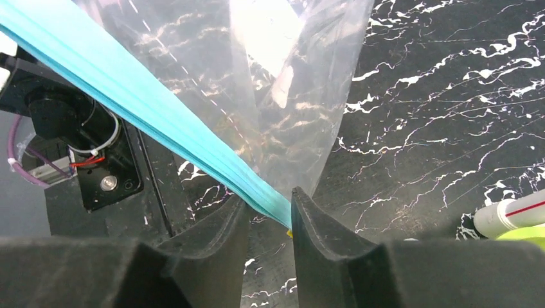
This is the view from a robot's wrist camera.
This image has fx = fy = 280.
**Please compare pixel (x=464, y=229) and pixel (x=247, y=192) and say which is nearer to the camera.
A. pixel (x=247, y=192) B. pixel (x=464, y=229)**
A

**In this picture, how far from the camera is pixel (x=45, y=226)?
A. 323 mm B. 172 mm**
A

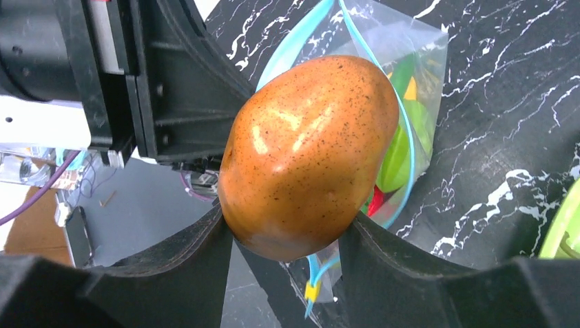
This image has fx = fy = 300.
**Please compare pixel (x=376, y=78) and pixel (x=129, y=71) and say which is nearer to the camera.
A. pixel (x=376, y=78) B. pixel (x=129, y=71)**
A

**In this picture, how far from the camera is pixel (x=496, y=286)?
A. 39 mm B. 77 mm C. 20 mm D. 152 mm**
A

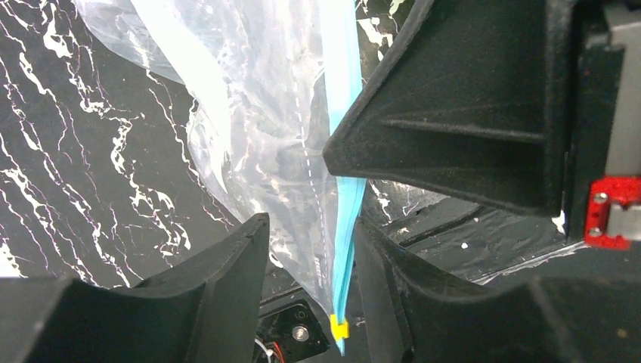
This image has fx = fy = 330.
**Please compare pixel (x=251, y=290) and pixel (x=379, y=288) and say which is nearer to the camera.
A. pixel (x=251, y=290) B. pixel (x=379, y=288)**
B

**In this picture, how far from the camera is pixel (x=528, y=245)?
A. 189 mm B. 325 mm**
B

